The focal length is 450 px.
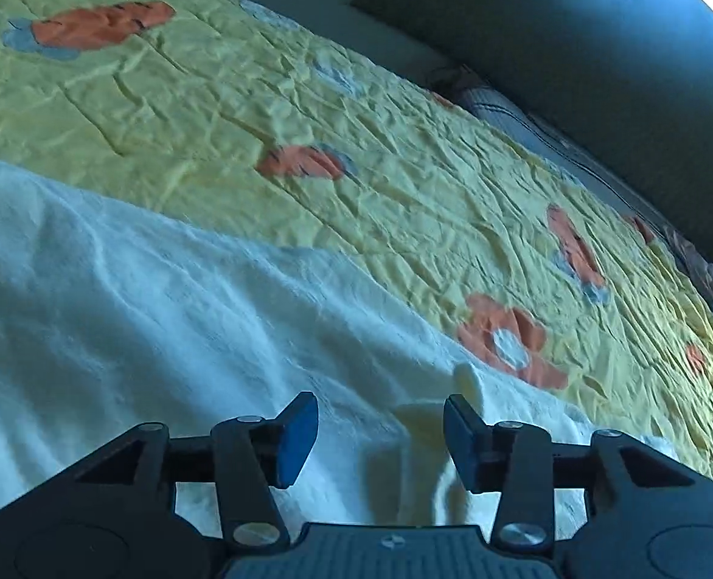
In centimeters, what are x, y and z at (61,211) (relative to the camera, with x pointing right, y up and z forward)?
(-12.2, 3.2, 15.6)

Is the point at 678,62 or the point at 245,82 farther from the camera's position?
the point at 678,62

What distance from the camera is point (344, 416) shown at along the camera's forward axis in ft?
0.621

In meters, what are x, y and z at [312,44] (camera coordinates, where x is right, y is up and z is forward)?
(-0.067, 0.342, 0.567)

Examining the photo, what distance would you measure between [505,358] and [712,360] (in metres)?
0.511

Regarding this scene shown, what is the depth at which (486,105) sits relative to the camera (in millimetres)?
1046

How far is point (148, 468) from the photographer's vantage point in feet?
0.247

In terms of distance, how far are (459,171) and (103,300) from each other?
0.401 metres

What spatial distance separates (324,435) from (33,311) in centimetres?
12.5

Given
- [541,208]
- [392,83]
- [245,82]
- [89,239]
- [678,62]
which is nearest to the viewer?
[89,239]

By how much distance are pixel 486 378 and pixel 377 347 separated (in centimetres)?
6.3

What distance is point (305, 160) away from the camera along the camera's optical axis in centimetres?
33.6

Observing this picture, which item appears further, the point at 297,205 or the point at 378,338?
the point at 297,205

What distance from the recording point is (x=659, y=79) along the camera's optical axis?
1203 mm

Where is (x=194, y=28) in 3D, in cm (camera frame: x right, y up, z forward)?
(-18.3, 28.5, 41.7)

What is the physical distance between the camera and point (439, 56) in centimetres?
127.5

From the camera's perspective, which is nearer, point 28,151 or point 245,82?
point 28,151

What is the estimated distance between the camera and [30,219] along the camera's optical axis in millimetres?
148

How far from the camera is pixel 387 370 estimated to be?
21.1cm

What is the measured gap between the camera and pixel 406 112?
533 millimetres

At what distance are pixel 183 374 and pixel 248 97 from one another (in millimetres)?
289

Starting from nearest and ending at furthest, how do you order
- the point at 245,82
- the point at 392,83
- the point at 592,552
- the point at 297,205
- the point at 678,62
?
the point at 592,552 < the point at 297,205 < the point at 245,82 < the point at 392,83 < the point at 678,62

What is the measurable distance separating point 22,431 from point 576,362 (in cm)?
35.5
